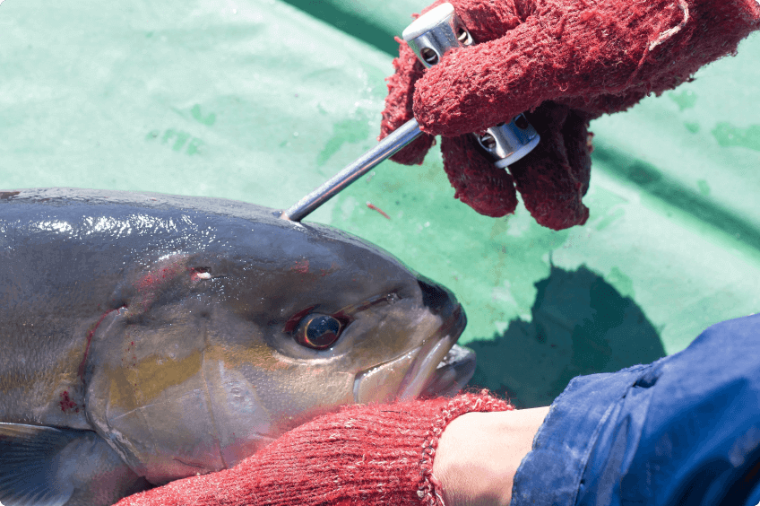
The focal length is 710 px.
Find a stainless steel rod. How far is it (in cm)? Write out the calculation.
Pixel: (353, 170)
Edge pixels: (285, 219), (418, 124)
Apparent size = √((418 − 285)² + (219 − 124)²) = 163 px
Real size ≈ 8.5 cm
Distance from the camera = focal length × real size ÷ apparent size = 710 × 8.5 ÷ 163 = 37.0 cm
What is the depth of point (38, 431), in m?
0.34
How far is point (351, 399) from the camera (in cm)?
35.2
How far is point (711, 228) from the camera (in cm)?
52.2
